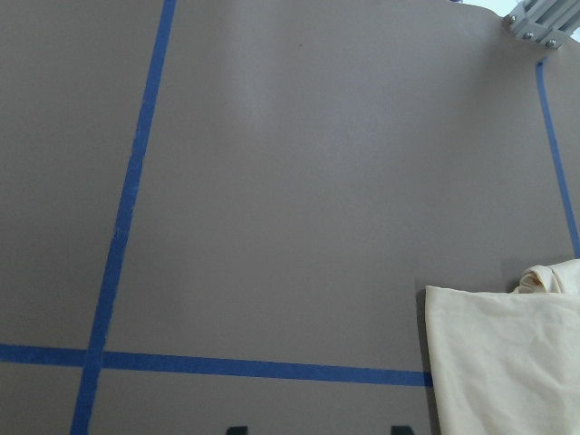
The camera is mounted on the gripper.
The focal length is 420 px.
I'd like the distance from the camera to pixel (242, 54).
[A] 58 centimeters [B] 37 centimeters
[B] 37 centimeters
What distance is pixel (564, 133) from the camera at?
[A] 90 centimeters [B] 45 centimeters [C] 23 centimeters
[B] 45 centimeters
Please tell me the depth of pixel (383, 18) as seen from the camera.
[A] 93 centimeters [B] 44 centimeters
[B] 44 centimeters
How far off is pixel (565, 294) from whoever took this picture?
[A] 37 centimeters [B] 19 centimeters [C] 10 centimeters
[A] 37 centimeters
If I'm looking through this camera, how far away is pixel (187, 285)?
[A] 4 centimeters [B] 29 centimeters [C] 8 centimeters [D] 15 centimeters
[B] 29 centimeters
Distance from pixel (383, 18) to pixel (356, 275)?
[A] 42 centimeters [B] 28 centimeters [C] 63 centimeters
[B] 28 centimeters
